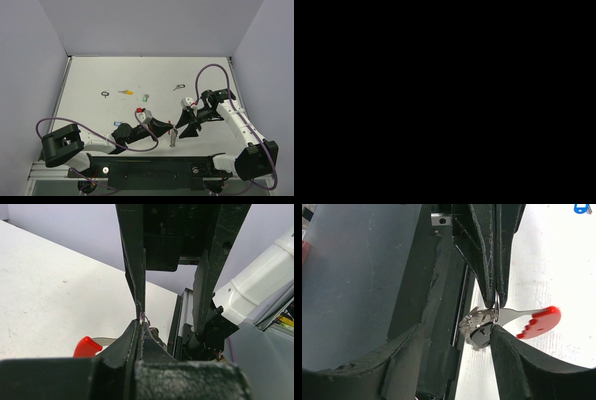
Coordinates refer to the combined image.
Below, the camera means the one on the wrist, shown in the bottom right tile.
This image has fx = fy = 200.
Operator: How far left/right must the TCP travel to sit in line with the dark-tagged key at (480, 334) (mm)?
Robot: 19 mm right
